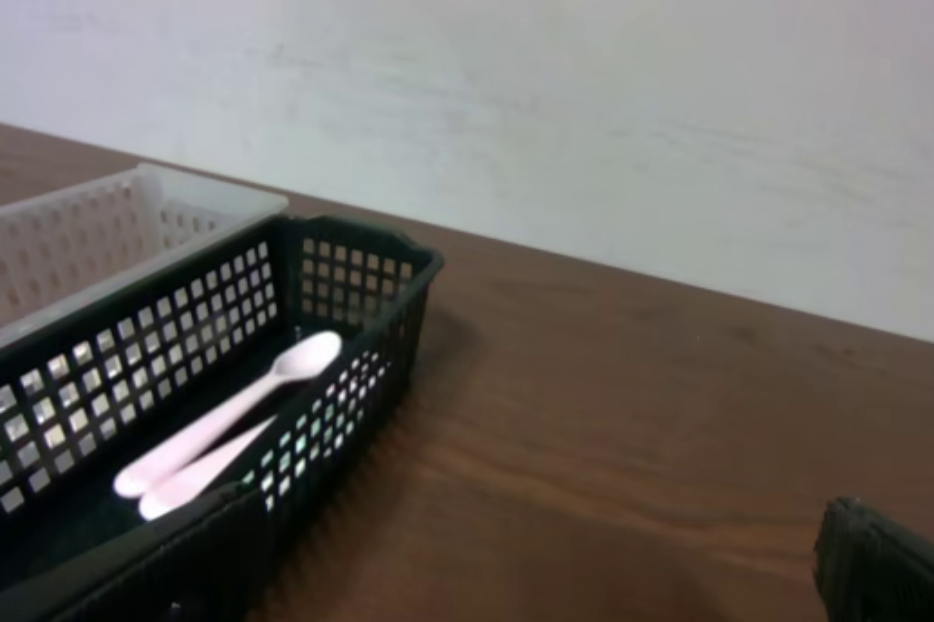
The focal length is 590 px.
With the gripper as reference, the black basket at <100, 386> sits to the left.
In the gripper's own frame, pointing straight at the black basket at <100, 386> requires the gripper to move down.
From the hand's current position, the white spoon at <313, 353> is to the left.
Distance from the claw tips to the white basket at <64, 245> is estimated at 40 centimetres.
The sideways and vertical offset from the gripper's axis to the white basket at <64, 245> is 30 centimetres to the left and 3 centimetres down.
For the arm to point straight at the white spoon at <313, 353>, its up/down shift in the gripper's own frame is 10 centimetres down.
